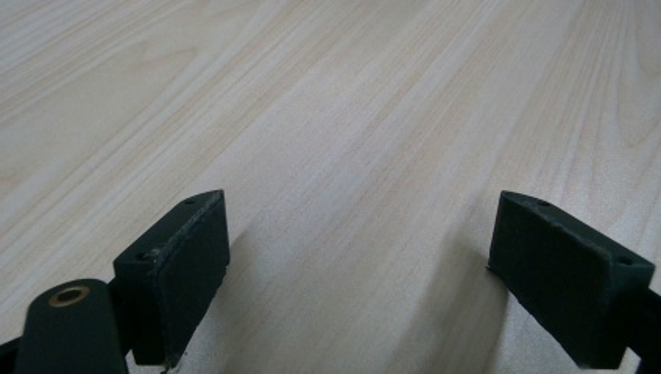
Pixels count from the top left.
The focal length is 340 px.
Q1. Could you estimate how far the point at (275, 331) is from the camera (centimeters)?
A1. 9.5 centimeters

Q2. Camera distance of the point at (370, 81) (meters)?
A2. 0.139 meters

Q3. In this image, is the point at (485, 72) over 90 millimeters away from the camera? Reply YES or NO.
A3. YES

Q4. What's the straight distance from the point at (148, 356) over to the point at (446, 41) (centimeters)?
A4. 15.7 centimeters

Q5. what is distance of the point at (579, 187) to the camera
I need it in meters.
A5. 0.116 meters

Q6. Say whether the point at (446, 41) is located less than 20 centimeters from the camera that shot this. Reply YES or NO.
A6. YES

